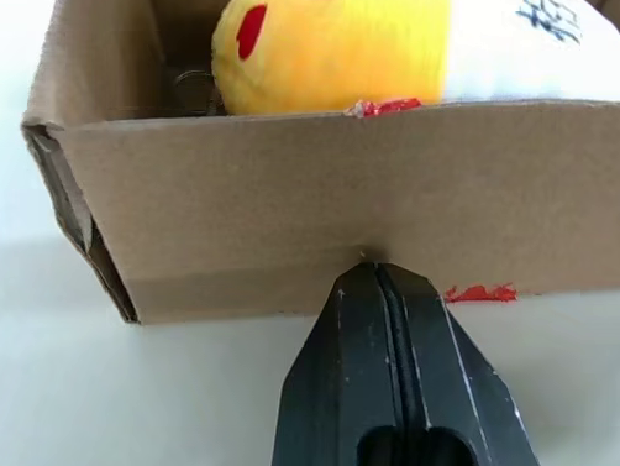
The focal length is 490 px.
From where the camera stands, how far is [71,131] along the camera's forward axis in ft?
0.21

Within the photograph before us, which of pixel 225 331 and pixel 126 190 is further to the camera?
pixel 225 331

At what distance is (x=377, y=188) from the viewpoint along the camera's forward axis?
3.16 inches

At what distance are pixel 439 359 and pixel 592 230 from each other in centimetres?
6.0

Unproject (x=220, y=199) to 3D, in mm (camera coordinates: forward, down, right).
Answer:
(77, -5, -14)

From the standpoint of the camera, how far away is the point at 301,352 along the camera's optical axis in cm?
6.9

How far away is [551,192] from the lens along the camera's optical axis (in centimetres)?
8.7

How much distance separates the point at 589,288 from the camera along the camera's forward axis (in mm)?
129

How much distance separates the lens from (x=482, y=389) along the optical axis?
60 millimetres

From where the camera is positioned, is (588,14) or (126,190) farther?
(588,14)

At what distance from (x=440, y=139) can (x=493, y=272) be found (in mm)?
48

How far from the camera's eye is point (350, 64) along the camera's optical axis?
0.09m

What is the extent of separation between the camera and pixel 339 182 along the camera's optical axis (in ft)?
0.26

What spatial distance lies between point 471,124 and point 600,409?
0.09m

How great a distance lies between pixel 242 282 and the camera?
99 millimetres

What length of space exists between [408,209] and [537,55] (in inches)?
1.79

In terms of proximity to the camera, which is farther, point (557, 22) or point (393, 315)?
point (557, 22)

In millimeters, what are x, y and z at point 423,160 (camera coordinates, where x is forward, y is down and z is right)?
(76, -11, 18)

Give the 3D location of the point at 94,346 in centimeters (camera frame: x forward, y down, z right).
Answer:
(11.2, 2.6, -4.9)

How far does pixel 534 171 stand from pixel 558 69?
0.100ft
